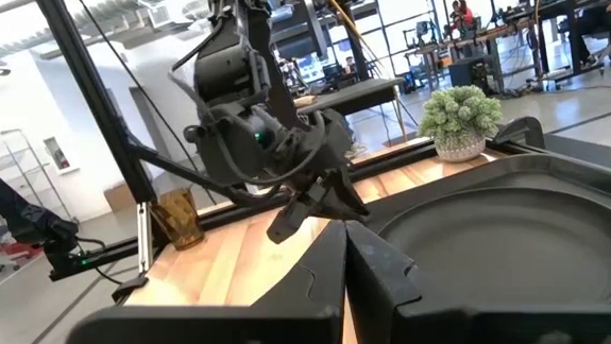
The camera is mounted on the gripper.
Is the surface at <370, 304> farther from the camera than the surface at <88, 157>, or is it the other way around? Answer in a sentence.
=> Comparing the surface at <88, 157> and the surface at <370, 304>, the more distant object is the surface at <88, 157>.
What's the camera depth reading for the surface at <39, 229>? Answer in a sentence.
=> The camera sees the surface at <39, 229> at a depth of 75.7 cm.
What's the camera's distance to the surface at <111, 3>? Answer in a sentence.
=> Looking through the camera, the surface at <111, 3> is about 439.1 cm away.
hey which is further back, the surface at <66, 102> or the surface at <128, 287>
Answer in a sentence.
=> Comparing the surface at <66, 102> with the surface at <128, 287>, the object at greater depth is the surface at <66, 102>.
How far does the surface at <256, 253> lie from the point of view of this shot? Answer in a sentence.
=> Along the camera's viewing axis, the surface at <256, 253> is 59.2 cm out.
